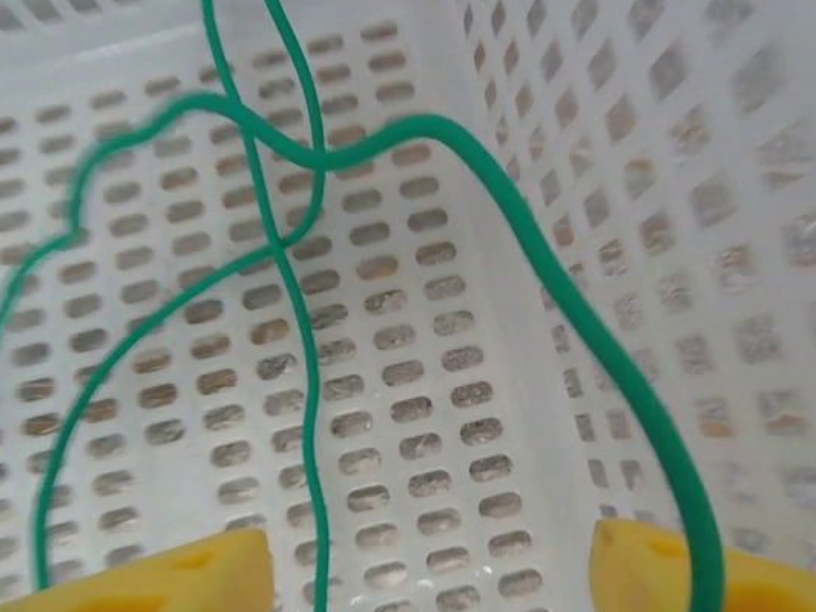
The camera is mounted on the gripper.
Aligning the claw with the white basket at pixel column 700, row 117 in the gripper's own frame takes 4 cm to the right and 6 cm up.
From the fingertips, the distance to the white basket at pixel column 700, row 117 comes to 8 cm.
